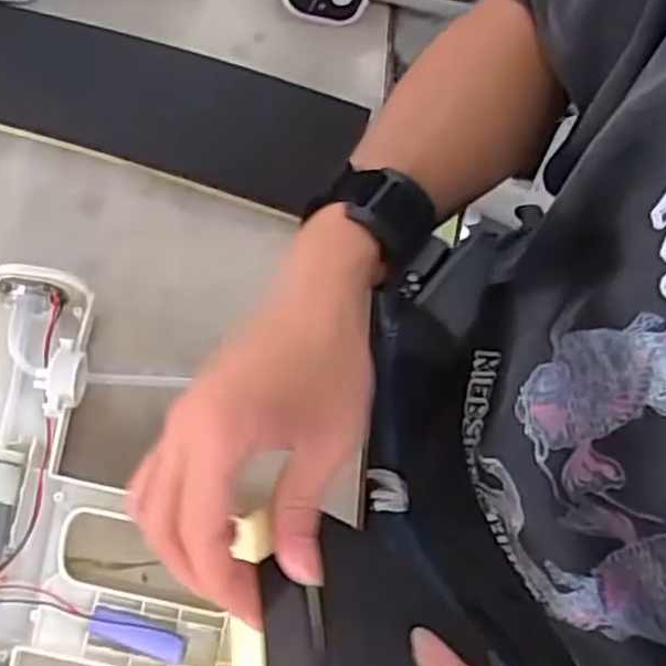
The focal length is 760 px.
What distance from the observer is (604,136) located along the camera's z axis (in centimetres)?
31.8

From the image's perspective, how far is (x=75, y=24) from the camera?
50.9cm

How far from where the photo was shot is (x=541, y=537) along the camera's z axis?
432mm

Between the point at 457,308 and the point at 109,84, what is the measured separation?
1.066 ft

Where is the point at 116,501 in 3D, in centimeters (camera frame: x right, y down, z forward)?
(-11.9, 9.1, 40.2)

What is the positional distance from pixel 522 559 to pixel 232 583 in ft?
0.764

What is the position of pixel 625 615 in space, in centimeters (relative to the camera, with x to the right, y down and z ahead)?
(14.5, 14.2, 40.4)

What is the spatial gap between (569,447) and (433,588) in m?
0.188

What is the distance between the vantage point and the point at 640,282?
33.0 cm

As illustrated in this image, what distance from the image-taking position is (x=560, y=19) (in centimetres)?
36.9

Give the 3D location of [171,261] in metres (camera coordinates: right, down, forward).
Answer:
(-0.104, -0.046, 0.468)

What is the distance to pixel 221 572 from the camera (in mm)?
286

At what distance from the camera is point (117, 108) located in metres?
0.544

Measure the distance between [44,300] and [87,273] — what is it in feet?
0.156

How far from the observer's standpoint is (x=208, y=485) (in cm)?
28.1

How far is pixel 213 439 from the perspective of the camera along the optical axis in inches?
11.01

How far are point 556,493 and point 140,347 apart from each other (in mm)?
243
